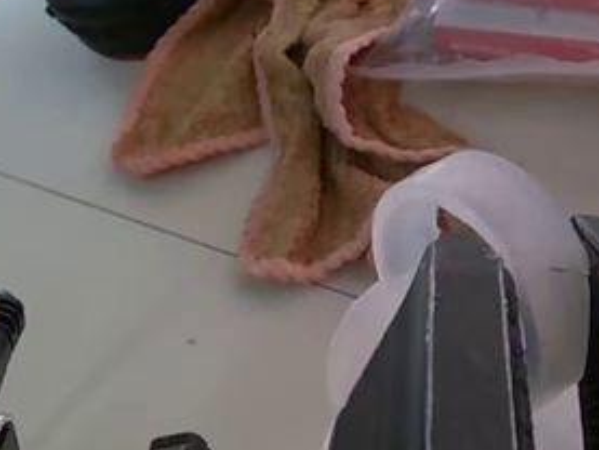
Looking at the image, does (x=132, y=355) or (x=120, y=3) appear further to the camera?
(x=120, y=3)

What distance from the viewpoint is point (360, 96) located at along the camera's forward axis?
0.444 metres

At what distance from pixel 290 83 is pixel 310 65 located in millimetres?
26

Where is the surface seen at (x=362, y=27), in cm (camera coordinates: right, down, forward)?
(3.4, -10.6, 45.0)

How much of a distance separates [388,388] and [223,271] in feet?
1.205

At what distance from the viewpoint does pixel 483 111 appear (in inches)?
17.24

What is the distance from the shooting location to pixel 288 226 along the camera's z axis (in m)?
0.418

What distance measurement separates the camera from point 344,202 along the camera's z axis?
1.379ft

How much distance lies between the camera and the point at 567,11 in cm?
39.8

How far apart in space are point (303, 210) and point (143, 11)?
20.9cm

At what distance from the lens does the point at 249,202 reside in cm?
45.7

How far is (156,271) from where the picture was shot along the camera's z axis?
0.446 meters

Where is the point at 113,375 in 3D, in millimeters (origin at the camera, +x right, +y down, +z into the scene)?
(-85, 69, 410)

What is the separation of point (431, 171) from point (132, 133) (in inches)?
16.87

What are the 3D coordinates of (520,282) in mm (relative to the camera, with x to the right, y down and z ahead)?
(22, 6, 83)

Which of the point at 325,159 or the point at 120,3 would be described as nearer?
the point at 325,159

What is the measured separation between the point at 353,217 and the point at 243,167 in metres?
0.091

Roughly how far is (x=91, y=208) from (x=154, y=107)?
0.078 metres

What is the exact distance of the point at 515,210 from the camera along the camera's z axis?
91 millimetres

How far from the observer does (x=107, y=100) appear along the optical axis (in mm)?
561
